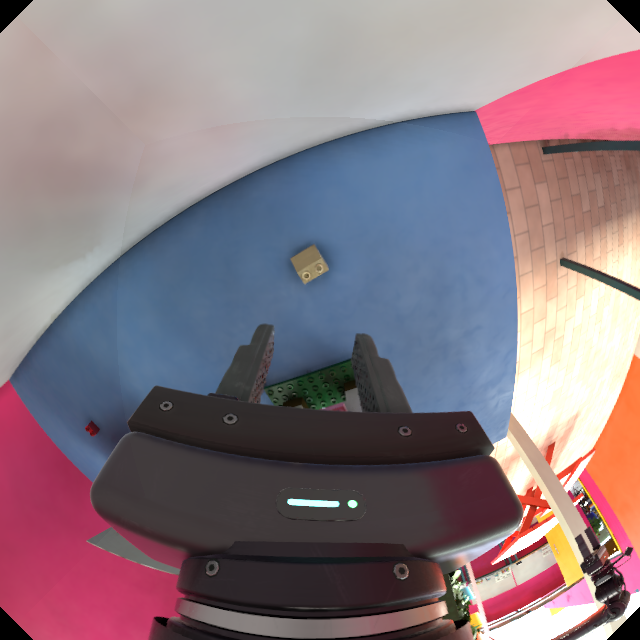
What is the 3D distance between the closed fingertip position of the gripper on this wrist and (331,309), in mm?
160

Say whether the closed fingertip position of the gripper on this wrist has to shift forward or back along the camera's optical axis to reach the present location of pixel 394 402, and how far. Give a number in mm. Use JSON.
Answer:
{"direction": "back", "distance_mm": 64}

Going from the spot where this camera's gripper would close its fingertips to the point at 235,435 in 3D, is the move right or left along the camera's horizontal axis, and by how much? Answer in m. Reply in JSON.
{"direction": "left", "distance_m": 0.018}

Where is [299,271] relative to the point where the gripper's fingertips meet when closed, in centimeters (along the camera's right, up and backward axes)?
(-1.9, 6.8, -11.8)

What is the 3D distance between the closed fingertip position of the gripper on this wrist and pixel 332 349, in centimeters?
18.2

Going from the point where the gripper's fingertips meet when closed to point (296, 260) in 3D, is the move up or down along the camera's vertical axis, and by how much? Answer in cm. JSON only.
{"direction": "up", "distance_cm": 8.1}

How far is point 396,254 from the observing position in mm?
292

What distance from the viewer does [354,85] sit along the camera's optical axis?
11.6cm

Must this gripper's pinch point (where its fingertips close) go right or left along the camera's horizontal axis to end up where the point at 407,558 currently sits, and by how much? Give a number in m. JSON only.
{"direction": "right", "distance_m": 0.020}

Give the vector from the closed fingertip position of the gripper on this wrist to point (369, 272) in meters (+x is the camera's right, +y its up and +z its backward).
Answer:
(0.063, 0.071, -0.138)

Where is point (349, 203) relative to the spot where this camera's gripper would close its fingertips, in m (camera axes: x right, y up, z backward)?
(0.037, 0.145, -0.105)

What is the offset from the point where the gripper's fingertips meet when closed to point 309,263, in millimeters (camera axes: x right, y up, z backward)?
(-8, 76, -115)

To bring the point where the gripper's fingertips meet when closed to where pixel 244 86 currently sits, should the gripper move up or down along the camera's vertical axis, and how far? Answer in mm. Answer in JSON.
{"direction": "up", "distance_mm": 124}

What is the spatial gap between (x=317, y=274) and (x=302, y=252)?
1.21 inches

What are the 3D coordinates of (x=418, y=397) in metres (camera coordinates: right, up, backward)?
(0.158, -0.124, -0.382)

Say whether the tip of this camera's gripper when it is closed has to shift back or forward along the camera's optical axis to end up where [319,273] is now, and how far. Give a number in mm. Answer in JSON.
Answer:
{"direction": "forward", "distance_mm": 119}

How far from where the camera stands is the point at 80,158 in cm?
6.2

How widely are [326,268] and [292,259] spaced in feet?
0.133

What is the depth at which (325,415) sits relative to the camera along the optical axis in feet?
0.239

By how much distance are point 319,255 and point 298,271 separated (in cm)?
2.9
